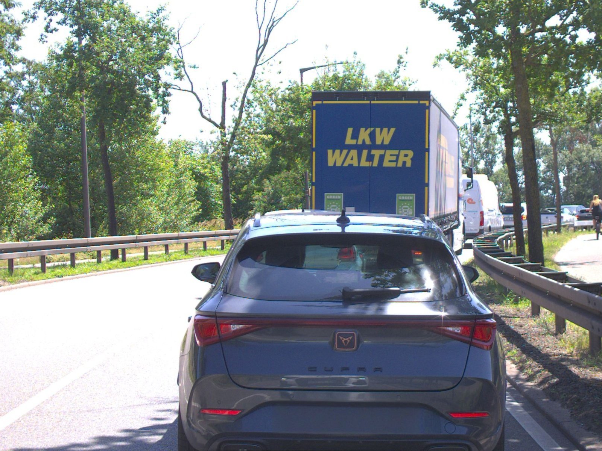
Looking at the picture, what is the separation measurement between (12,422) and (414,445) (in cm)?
388

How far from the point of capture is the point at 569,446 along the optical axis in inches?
318

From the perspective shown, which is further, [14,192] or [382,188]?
[14,192]

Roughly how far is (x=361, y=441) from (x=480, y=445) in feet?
1.78

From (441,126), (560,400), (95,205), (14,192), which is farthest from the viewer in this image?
(95,205)

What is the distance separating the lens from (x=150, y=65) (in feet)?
110

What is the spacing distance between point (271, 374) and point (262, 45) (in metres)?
41.2

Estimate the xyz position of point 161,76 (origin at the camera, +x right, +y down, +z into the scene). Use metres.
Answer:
(-3.76, -4.01, 34.87)

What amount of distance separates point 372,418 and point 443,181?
73.5 feet

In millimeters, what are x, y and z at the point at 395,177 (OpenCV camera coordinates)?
(2011, -1024, 27568)

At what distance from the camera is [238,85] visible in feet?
153

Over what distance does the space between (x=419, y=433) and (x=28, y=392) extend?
5.11 metres

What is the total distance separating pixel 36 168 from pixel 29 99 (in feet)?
54.6

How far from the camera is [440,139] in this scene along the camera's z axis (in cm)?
2715

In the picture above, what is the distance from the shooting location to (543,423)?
8.95 metres

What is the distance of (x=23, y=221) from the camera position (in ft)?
156

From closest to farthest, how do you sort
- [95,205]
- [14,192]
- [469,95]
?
[469,95] < [14,192] < [95,205]

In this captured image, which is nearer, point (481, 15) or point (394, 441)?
point (394, 441)

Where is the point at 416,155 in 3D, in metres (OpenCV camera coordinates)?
(2.46, -1.48, 27.48)

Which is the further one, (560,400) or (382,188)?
(382,188)

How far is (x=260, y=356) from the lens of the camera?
5945mm

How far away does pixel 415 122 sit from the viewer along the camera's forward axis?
90.2 feet

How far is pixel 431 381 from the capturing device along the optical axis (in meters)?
5.95
